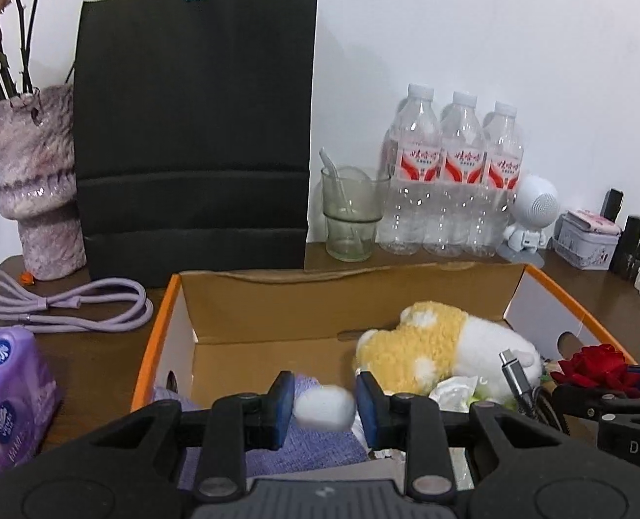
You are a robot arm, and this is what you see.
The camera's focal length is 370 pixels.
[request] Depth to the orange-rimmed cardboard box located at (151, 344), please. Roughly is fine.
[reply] 0.20 meters
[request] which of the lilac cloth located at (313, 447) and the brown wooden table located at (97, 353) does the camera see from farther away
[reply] The brown wooden table
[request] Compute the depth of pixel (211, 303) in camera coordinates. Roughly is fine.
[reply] 0.29 meters
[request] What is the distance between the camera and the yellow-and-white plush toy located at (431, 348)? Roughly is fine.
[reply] 0.23 meters
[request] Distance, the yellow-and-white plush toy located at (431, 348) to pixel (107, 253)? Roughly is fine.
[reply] 0.34 meters
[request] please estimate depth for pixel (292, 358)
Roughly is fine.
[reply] 0.30 meters
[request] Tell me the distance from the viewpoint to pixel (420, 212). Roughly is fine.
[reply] 0.47 meters
